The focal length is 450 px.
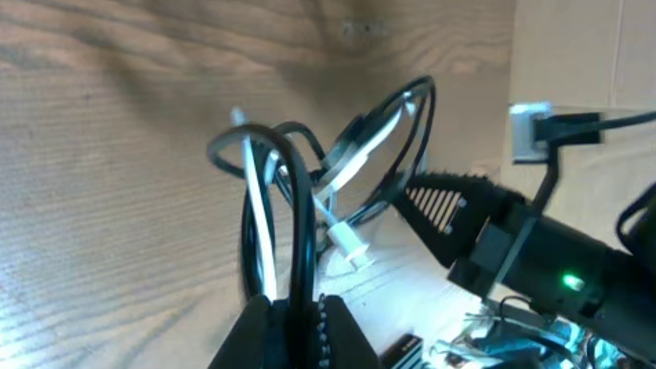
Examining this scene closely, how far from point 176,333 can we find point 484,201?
249 mm

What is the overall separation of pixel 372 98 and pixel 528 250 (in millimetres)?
264

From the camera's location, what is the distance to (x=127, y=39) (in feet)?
0.897

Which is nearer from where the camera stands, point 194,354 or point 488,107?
point 194,354

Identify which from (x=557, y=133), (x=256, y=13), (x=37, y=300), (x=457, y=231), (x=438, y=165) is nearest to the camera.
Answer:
(x=37, y=300)

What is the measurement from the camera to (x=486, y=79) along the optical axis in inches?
30.86

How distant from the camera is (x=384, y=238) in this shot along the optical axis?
58.5cm

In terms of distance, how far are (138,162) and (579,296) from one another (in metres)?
0.295

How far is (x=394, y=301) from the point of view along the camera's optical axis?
637 mm

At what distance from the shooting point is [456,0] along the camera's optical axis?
641 millimetres

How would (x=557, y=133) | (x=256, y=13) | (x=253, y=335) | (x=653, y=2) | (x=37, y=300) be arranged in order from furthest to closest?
(x=653, y=2), (x=256, y=13), (x=557, y=133), (x=37, y=300), (x=253, y=335)

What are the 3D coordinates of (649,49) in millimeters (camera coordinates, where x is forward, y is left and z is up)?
(748, -522, 221)

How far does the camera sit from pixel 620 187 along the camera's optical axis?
2.652 ft

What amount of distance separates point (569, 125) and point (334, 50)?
0.758 feet

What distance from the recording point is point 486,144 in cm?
83.5

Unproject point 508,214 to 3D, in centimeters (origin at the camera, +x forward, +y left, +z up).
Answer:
(28.5, -11.1, -1.8)

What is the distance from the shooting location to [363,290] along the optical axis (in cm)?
56.5

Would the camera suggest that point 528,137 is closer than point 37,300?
No

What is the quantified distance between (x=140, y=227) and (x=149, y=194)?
24mm

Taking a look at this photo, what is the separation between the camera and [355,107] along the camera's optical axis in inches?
19.14

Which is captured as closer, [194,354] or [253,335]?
[253,335]

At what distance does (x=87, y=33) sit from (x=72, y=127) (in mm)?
57

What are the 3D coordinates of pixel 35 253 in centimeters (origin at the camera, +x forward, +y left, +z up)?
(25.3, 17.2, -4.1)
